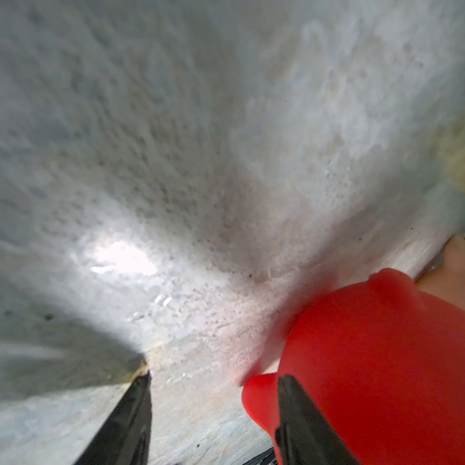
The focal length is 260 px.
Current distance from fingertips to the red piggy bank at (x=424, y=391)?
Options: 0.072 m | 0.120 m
0.072 m
